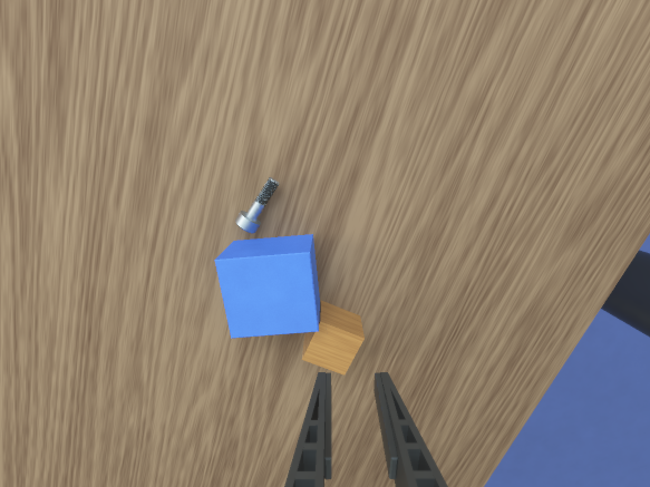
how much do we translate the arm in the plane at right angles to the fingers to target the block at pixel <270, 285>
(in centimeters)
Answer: Left 4.5 cm, then up 1.8 cm
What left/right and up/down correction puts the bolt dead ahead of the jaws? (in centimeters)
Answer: Left 5.6 cm, then up 5.8 cm
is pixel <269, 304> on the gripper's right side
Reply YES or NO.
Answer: NO
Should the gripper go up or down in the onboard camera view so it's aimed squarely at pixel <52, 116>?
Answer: Up
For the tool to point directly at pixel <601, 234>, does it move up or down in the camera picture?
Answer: Up
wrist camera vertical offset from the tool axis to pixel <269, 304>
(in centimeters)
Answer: Up 0.6 cm
